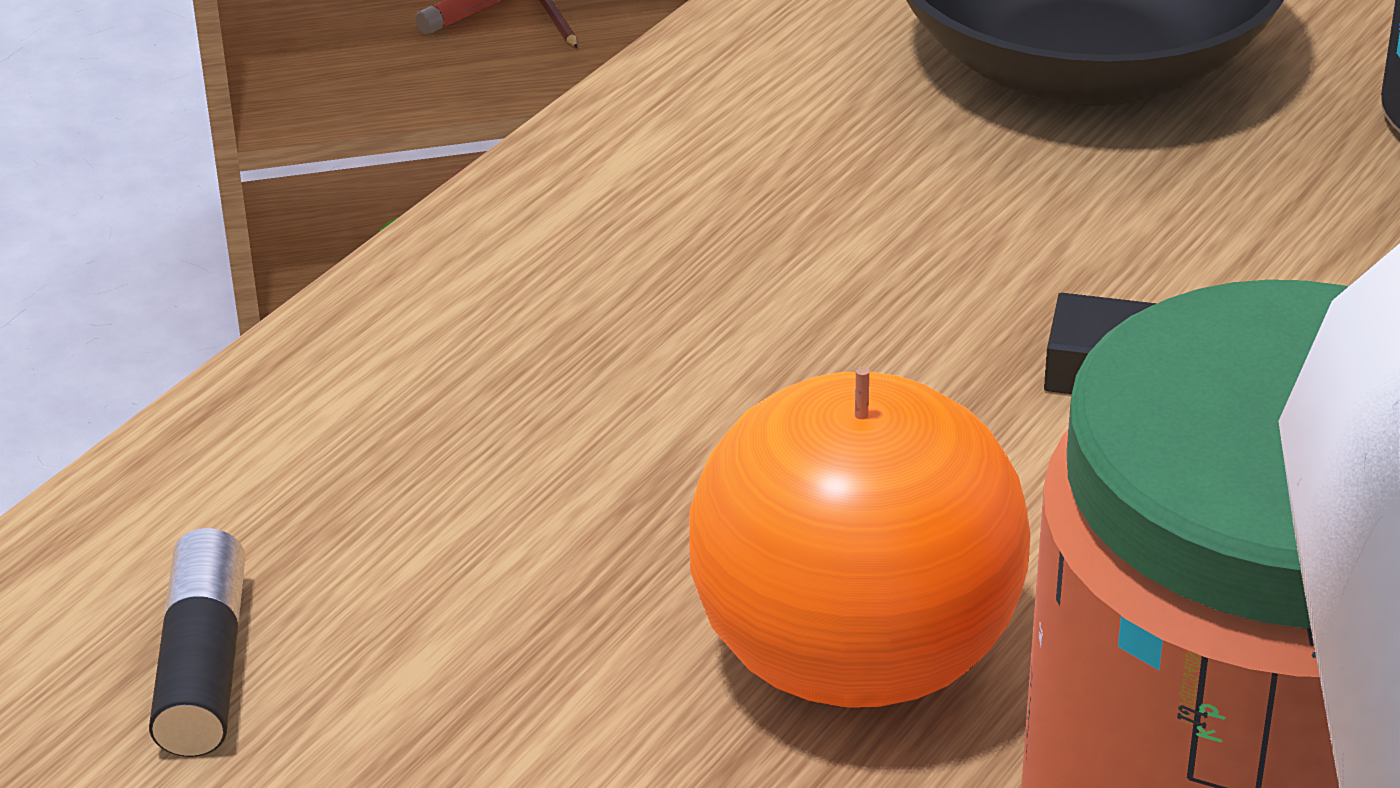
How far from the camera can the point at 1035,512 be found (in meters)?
0.588

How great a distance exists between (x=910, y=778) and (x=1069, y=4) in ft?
0.923

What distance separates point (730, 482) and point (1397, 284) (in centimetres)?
18.1

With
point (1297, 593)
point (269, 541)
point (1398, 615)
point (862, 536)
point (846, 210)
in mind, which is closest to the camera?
point (1398, 615)

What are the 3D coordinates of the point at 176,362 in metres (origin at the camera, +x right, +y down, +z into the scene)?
(-0.393, -0.024, 2.153)

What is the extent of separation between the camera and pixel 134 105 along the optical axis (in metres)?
2.444

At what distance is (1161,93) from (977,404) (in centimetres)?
12.3

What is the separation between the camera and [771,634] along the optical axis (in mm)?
516

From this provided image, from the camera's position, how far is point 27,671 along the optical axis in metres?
0.555

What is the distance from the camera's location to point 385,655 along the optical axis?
55.7cm

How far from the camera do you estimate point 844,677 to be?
516 millimetres

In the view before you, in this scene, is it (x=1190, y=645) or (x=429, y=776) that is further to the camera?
(x=429, y=776)

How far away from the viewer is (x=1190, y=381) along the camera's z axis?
0.455 m

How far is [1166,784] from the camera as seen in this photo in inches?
17.83

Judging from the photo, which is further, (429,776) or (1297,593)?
(429,776)

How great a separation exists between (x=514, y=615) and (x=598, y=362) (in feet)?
0.275

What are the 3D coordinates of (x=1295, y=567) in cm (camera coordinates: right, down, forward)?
(8.8, 2.6, 42.2)

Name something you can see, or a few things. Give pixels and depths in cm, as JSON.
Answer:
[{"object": "battery", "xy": [198, 644], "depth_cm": 53.9}]
